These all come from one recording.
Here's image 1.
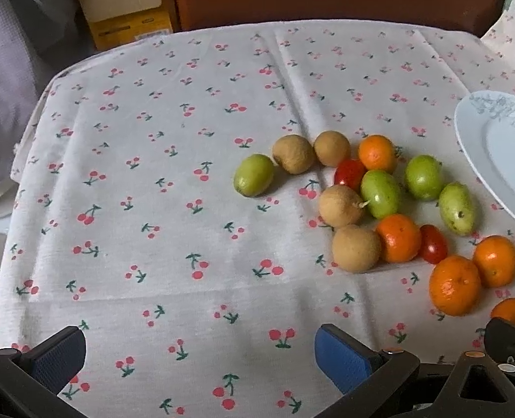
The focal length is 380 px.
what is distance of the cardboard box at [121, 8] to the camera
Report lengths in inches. 19.2 inches.
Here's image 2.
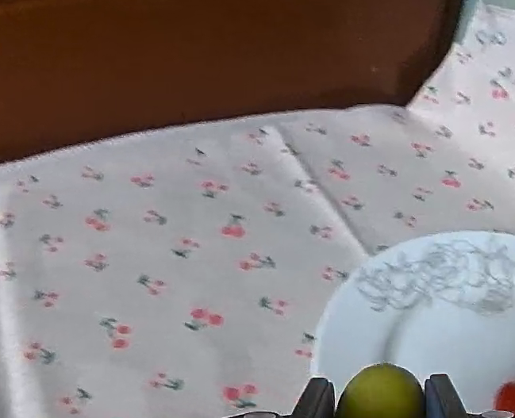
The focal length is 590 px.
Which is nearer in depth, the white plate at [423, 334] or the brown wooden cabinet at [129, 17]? The white plate.
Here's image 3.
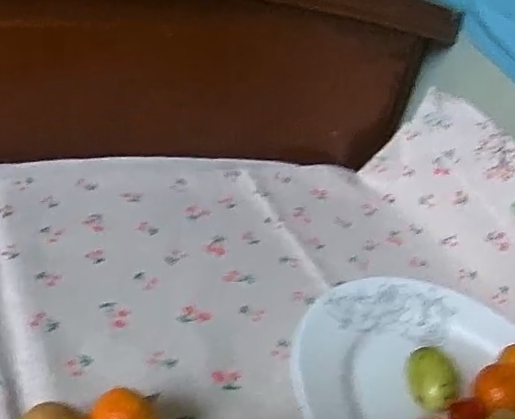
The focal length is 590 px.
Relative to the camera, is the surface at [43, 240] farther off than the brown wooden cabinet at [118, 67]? No.
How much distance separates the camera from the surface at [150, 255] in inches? 13.9 inches.
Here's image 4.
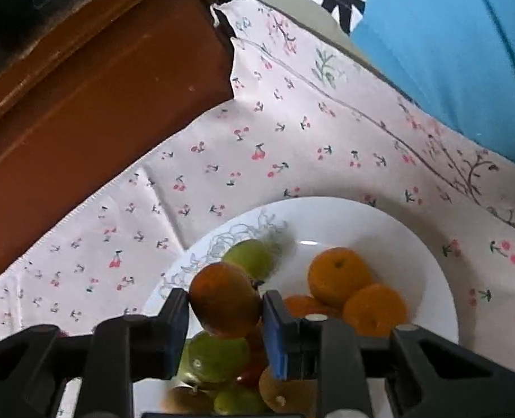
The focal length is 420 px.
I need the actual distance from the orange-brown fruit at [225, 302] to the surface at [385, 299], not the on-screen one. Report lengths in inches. 4.0 inches.
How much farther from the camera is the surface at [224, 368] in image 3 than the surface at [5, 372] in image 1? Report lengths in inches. 8.8 inches.
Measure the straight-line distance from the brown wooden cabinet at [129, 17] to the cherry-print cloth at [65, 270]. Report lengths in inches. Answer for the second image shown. 6.1 inches.
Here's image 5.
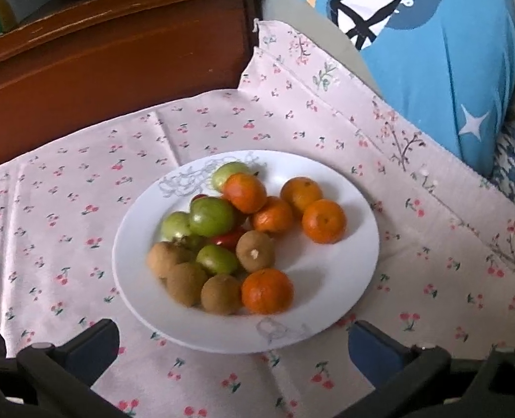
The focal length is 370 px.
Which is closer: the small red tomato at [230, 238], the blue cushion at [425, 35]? The blue cushion.
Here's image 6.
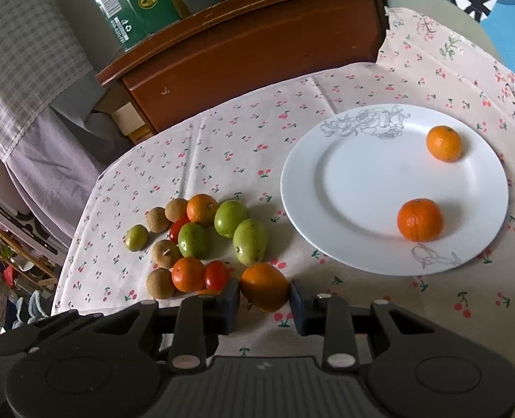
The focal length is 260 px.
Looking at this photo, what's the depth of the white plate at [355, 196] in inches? 8.3 inches.
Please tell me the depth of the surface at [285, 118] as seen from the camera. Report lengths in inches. 13.2 inches.
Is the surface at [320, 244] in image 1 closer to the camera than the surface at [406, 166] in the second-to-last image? Yes.
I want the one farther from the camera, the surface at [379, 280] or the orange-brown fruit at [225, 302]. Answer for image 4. The surface at [379, 280].
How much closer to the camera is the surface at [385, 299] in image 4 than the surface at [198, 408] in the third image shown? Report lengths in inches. 2.7 inches.
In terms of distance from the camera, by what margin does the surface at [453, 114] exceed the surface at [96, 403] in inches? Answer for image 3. 9.9 inches.
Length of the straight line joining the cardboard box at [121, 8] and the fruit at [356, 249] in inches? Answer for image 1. 19.8 inches.
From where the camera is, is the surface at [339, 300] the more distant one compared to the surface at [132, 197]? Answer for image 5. No.
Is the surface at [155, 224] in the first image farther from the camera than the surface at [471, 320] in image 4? Yes.
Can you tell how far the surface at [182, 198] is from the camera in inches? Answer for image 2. 13.9 inches.
